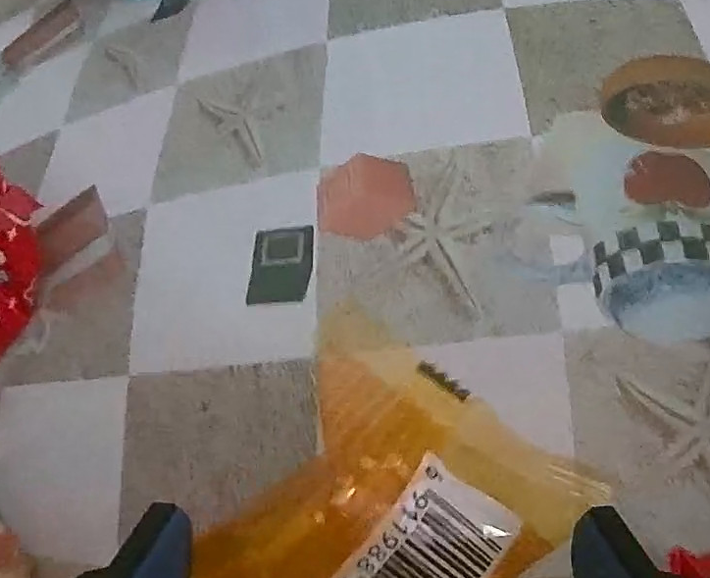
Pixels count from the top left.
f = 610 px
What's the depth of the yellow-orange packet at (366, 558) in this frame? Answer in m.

The camera is 0.099 m from the yellow-orange packet at (366, 558).

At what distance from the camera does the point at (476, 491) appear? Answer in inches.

It's roughly 4.1 in from the lens.

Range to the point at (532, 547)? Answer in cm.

It's 10.8 cm away.

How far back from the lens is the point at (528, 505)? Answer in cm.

Its depth is about 10.9 cm.

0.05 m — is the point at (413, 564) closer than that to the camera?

Nope

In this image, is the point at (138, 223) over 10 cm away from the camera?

Yep

